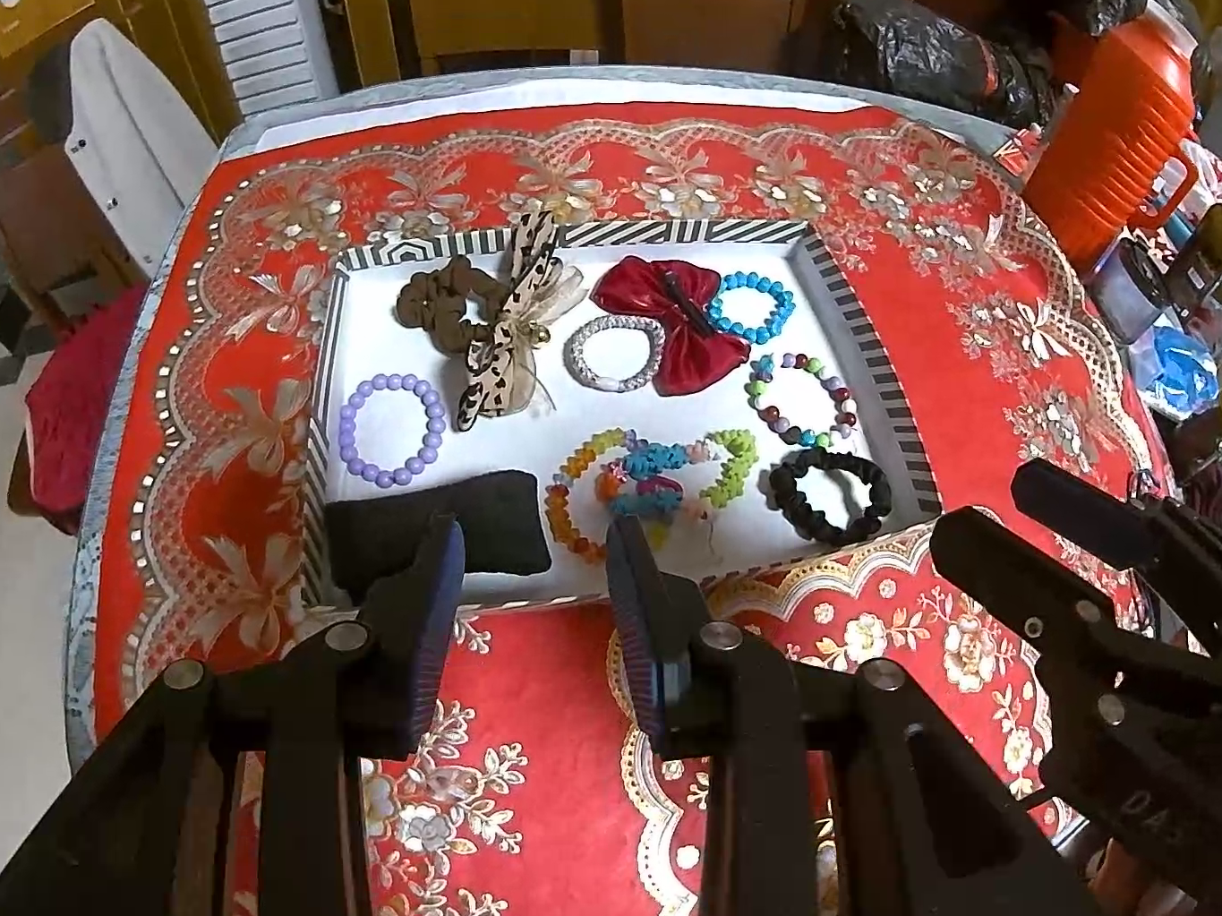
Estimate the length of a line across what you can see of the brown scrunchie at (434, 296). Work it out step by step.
Physical size ≈ 5.0 cm
Opposite edges: (431, 335), (475, 269)
Apparent size = sqrt((475 - 431)^2 + (335 - 269)^2) = 79 px
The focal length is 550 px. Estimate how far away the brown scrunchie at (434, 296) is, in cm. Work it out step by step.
Distance = focal length * physical size / apparent size = 550 * 5.0 / 79 = 34.8 cm
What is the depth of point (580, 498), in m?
0.284
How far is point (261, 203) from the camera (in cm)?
43.1
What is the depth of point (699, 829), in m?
0.192
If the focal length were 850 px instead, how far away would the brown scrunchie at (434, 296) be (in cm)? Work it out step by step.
Distance = focal length * physical size / apparent size = 850 * 5.0 / 79 = 53.8 cm
